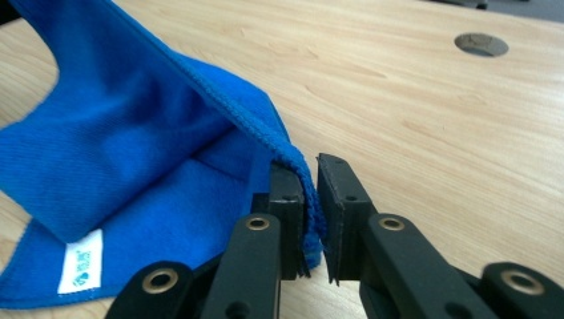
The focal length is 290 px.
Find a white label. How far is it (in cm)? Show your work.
Location: (81, 261)
Opposite edges: (64, 261), (101, 261)
Apparent size = 101 - 64 = 37 px
True size ~ 2.2 cm
Distance from the camera = focal length * true size / apparent size = 290 * 2.2 / 37 = 17.2 cm
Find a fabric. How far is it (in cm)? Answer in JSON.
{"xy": [132, 153], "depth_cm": 19.0}
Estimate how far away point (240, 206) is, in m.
0.180
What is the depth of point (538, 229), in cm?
16.6
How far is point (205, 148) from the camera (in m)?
0.212
